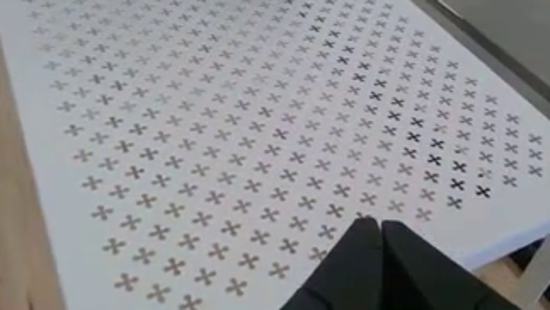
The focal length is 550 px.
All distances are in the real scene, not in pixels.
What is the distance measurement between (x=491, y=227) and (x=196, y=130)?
0.422ft

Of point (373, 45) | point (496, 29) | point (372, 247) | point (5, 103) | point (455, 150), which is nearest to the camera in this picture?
point (372, 247)

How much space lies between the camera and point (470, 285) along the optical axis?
0.244 ft

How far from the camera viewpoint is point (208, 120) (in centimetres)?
24.8

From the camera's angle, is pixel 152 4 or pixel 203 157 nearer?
pixel 203 157

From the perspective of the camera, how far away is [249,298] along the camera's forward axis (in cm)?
18.4

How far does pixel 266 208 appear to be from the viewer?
21.3 centimetres

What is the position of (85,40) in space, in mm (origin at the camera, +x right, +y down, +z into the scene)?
(-93, -57, 285)

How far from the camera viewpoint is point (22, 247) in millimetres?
378

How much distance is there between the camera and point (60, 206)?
0.682 feet

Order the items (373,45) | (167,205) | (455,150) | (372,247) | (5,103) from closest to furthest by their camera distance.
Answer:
(372,247)
(167,205)
(455,150)
(373,45)
(5,103)

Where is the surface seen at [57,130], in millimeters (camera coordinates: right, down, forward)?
(-89, -10, 237)

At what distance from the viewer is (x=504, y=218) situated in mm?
215

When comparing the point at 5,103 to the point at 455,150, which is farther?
the point at 5,103

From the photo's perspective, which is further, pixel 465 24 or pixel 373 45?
pixel 465 24

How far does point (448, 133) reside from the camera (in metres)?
0.251

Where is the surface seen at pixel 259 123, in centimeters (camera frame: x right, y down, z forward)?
(-0.6, -1.4, 24.8)

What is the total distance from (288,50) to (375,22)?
6.2 centimetres

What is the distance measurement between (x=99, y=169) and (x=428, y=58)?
0.582 feet

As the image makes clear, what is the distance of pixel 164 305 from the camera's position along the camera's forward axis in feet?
0.596

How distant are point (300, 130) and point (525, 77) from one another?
2.022 meters

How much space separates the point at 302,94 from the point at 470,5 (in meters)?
2.365

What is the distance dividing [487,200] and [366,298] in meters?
0.168
